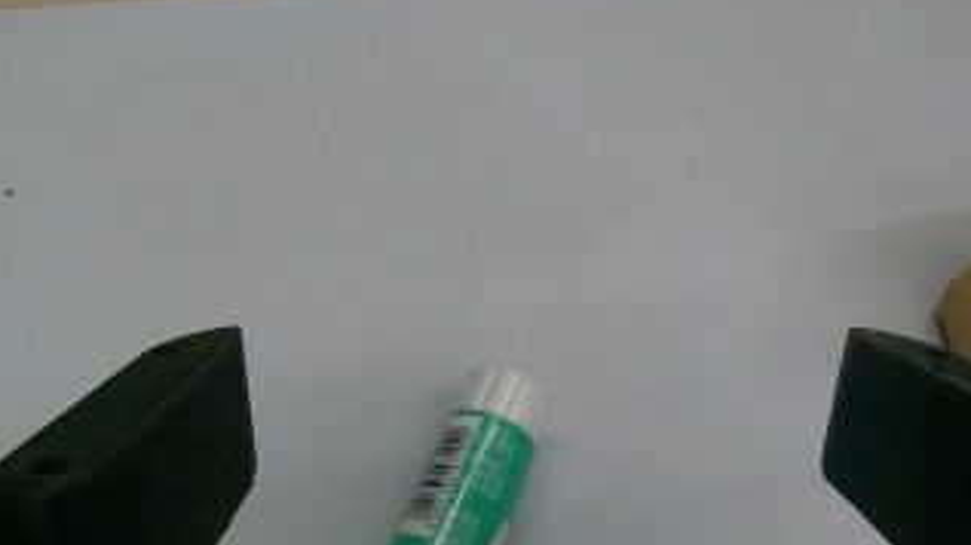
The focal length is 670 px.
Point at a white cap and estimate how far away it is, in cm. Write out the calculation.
Pixel: (497, 390)
Edge pixels: (468, 380), (546, 414)
Size in the image = √((546 − 468)² + (414 − 380)²) = 85 px
Physical size ≈ 2.2 cm
Distance from the camera = focal length × physical size / size in the image = 670 × 2.2 / 85 = 17.3 cm
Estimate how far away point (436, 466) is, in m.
0.16
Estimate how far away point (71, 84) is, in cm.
24.3
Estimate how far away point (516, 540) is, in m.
0.17
